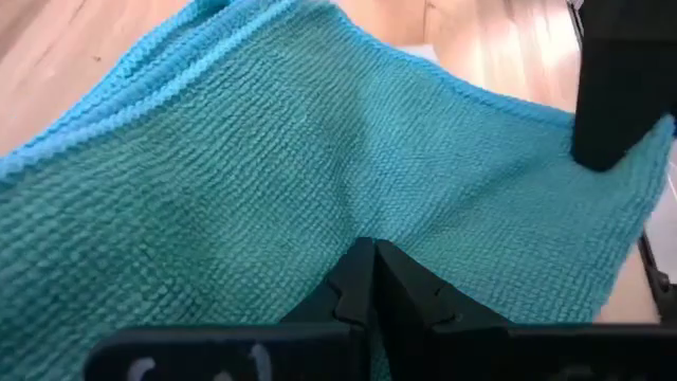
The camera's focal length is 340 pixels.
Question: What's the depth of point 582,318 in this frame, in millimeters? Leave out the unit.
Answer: 93

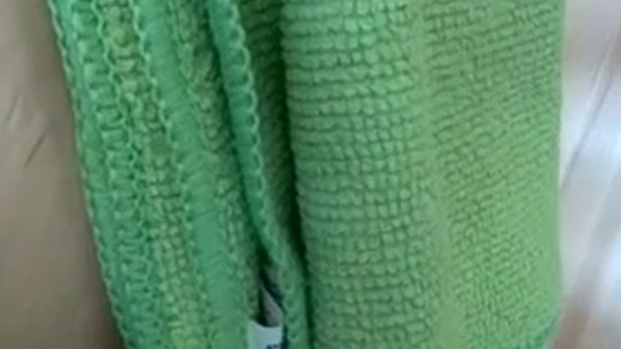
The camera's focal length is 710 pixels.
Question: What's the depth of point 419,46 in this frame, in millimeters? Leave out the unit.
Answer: 100

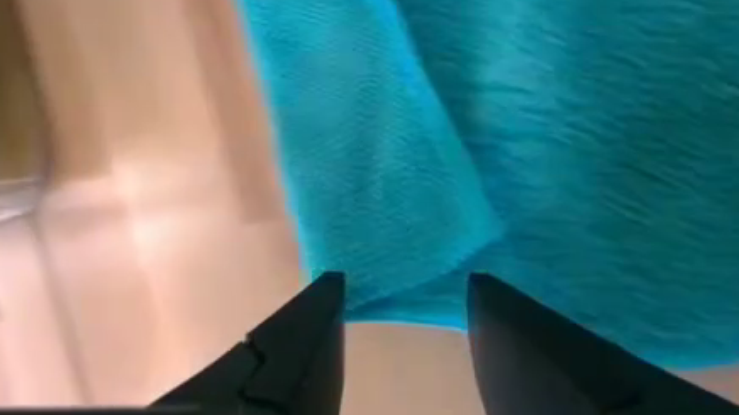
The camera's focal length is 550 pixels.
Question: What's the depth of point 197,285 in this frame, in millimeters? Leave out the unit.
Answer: 160

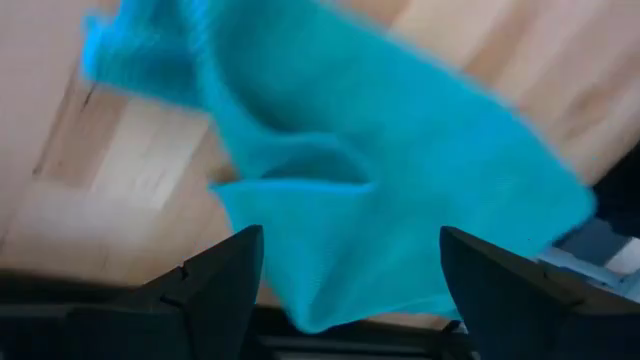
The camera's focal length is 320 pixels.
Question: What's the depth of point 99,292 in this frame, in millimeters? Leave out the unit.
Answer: 145

